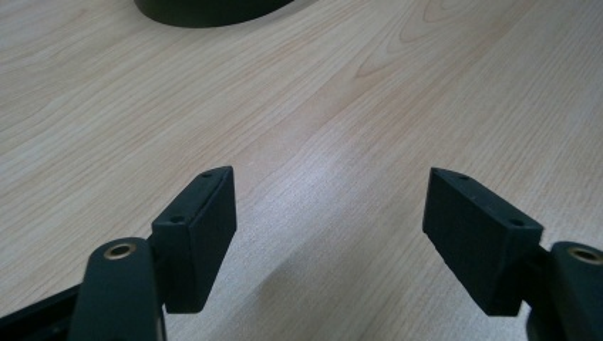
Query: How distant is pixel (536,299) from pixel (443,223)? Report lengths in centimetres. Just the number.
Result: 2.9
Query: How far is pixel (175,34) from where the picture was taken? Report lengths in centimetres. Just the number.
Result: 22.1
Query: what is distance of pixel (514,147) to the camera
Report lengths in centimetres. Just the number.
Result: 14.9
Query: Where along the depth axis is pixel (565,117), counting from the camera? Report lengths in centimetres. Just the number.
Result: 15.8
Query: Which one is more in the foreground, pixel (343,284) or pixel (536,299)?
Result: pixel (536,299)
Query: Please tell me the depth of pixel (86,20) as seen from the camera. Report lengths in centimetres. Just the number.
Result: 24.0
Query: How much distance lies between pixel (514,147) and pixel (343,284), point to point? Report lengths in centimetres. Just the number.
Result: 10.8
